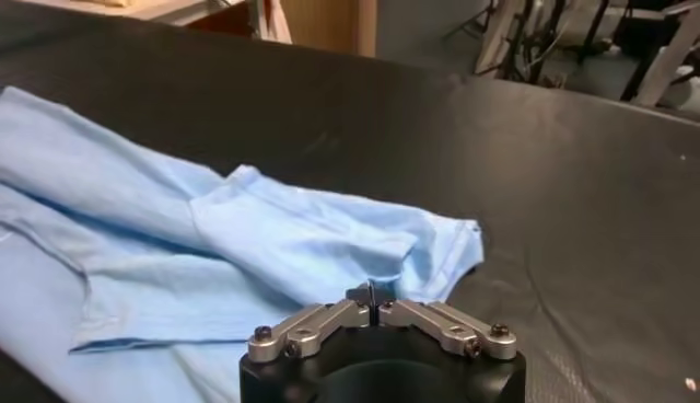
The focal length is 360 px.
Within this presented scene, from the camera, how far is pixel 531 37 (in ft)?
6.58

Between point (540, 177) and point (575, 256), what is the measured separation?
9.9 cm

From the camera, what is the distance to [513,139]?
0.40 meters

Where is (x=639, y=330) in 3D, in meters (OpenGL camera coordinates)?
(0.188, -0.080, -0.232)

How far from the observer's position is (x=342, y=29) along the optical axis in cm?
187.8

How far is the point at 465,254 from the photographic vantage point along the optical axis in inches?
10.30

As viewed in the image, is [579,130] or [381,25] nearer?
[579,130]

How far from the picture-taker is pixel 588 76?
101.93 inches

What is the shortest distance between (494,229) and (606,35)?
372.0 centimetres

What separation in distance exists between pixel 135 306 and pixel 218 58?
42.6cm

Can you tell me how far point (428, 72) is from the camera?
0.52 meters

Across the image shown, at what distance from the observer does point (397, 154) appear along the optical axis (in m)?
0.37

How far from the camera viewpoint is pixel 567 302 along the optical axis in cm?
24.7

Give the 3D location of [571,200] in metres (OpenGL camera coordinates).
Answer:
(0.200, 0.006, -0.325)

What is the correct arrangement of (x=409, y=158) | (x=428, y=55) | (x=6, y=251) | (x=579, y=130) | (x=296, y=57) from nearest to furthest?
(x=6, y=251), (x=409, y=158), (x=579, y=130), (x=296, y=57), (x=428, y=55)

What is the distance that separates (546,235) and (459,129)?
166 millimetres

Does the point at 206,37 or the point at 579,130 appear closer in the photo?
the point at 579,130

